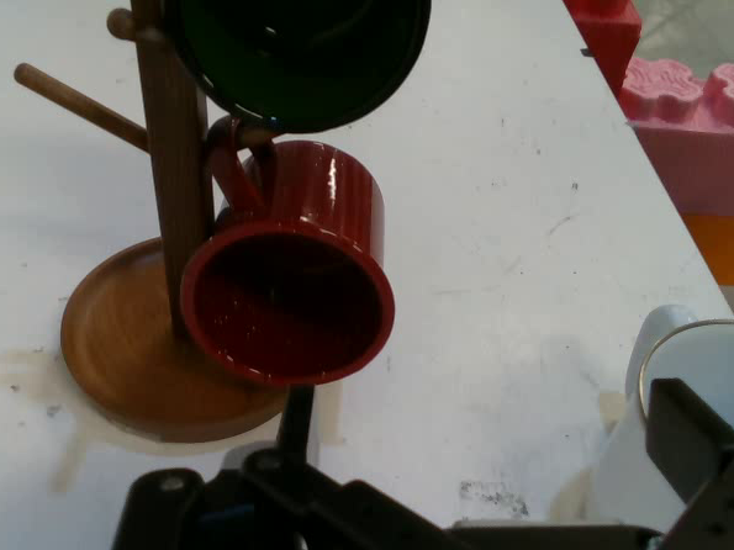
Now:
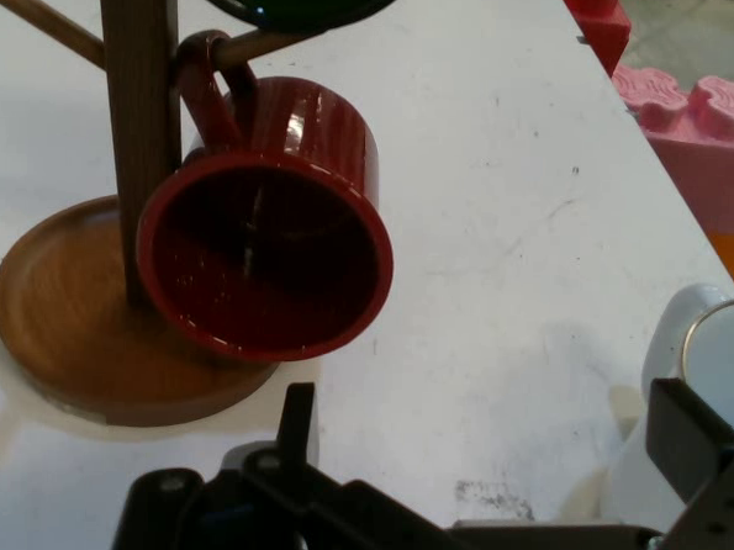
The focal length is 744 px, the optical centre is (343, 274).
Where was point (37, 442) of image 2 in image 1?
[105, 459]
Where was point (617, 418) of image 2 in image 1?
[605, 421]
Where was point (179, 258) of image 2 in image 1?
[216, 300]
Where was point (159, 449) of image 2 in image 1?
[206, 462]
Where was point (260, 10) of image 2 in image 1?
[274, 118]
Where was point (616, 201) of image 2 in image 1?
[612, 215]
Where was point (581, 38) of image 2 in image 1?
[585, 51]
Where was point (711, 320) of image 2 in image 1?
[670, 342]
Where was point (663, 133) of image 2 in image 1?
[678, 124]
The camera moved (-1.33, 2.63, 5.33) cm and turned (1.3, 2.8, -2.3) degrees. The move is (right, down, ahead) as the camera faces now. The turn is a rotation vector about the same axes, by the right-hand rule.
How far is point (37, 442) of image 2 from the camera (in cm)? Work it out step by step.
Same point in image 1: (105, 459)
Lens distortion: small
With the camera's turn undone = (105, 459) rotated by (-1.3, -2.8, 2.3) degrees = (55, 470)
Parallax in y = 470 - 442 = 28 px
Pixels from centre = 470 - 274 = 196 px
Depth = (focal length × move down - pixels from centre × move ahead) / parallax = (744 × 2.63 - 196 × 5.33) / 28 = (1956.72 - 1044.68) / 28 = 912.04 / 28 = 32.6 cm
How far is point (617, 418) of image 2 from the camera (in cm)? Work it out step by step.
Same point in image 1: (605, 421)
Lens distortion: small
With the camera's turn undone = (605, 421) rotated by (-1.3, -2.8, 2.3) degrees = (560, 446)
Parallax in x = 560 - 617 = -57 px
Pixels from centre = 560 - 343 = 217 px
Depth = (focal length × move right - pixels from centre × move ahead) / parallax = (744 × (-1.33) - 217 × 5.33) / (-57) = (-989.52 - 1156.61) / (-57) = -2146.13 / (-57) = 37.7 cm
